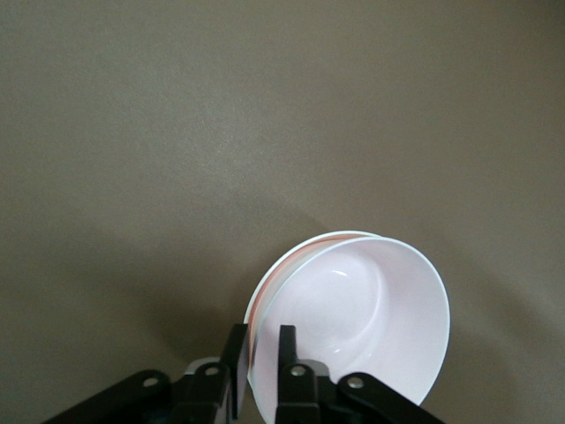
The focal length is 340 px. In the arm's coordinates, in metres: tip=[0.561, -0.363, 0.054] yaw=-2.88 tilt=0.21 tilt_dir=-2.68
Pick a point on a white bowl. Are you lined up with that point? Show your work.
White bowl: pixel (265, 297)
Going straight down, the gripper lands at: (252, 311)
Error right in the picture ≈ 0.003 m
Error up in the picture ≈ 0.020 m
Picture right, in the arm's axes = (cos(yaw), sin(yaw)) = (cos(-2.88), sin(-2.88)) = (-0.966, -0.259)
Picture up, in the arm's axes = (-sin(yaw), cos(yaw)) = (0.259, -0.966)
Move = error right × picture right + error up × picture up = 0.003 × (-0.966, -0.259) + 0.020 × (0.259, -0.966) = (0.002, -0.020) m
Target = tip + move = (0.561, -0.363) + (0.002, -0.020) = (0.563, -0.383) m
Distance to move = √(0.002² + (-0.020)²) = 0.02010 m
Lined up (within 0.02 m)? 0.02010 ≥ 0.02, so no
